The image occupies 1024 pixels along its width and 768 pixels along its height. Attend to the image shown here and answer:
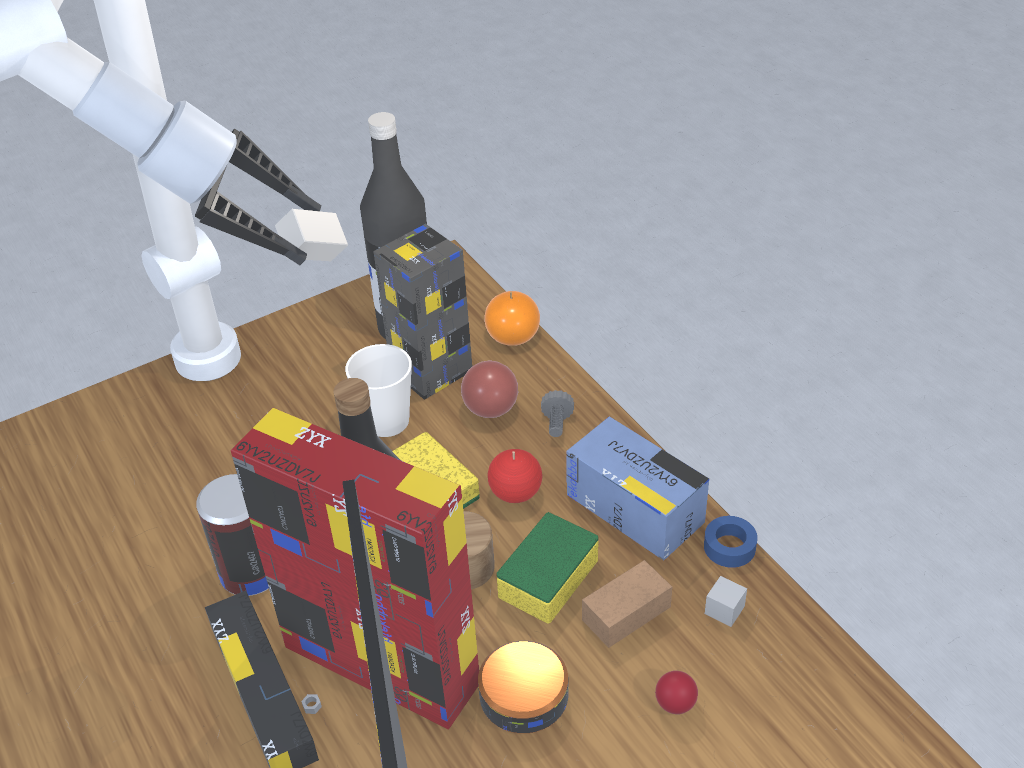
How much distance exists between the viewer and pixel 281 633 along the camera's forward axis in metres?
1.276

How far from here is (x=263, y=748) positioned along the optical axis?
44.93 inches

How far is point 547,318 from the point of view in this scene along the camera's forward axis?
9.484 ft

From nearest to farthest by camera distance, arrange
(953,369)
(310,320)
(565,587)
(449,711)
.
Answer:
(449,711) → (565,587) → (310,320) → (953,369)

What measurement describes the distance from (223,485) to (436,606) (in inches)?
12.16

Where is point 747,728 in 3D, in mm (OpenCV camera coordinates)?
(219, 320, 1179)

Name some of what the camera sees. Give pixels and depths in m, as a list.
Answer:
- nut (311, 699): 1.215 m
- box (626, 603): 1.244 m

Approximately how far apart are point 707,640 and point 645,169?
7.266 ft

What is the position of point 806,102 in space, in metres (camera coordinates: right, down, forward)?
(0.816, -0.780, 3.510)

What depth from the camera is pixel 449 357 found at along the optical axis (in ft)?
4.925

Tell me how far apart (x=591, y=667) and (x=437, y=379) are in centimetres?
42.6

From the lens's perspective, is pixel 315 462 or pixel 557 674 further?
pixel 557 674

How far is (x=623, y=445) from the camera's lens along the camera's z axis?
4.421ft

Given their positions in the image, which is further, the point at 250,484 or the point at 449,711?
the point at 449,711

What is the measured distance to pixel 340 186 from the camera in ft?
10.836

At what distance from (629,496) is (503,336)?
1.060 feet

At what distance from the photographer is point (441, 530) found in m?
1.022

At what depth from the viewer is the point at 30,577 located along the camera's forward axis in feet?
4.399
